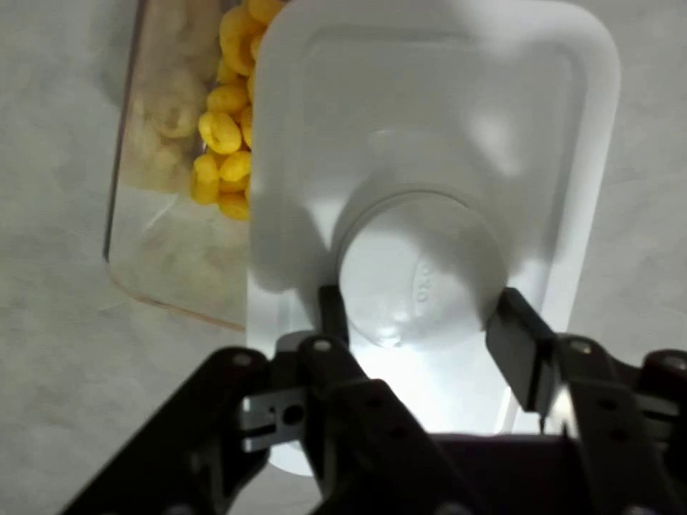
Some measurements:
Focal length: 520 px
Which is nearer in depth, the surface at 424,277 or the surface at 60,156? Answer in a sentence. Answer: That would be the surface at 424,277.
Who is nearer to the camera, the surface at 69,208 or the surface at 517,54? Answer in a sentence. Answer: The surface at 517,54 is nearer the lens.
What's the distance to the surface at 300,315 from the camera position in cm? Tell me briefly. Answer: About 17.2 centimeters.
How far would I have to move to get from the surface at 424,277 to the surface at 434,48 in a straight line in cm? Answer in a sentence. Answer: That's roughly 6.7 centimeters.
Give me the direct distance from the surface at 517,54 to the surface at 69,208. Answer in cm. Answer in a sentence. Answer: The distance is about 36.8 centimeters.
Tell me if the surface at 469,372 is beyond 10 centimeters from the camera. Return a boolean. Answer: True
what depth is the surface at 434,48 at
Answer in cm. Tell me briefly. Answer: Estimated at 15.2 centimeters.
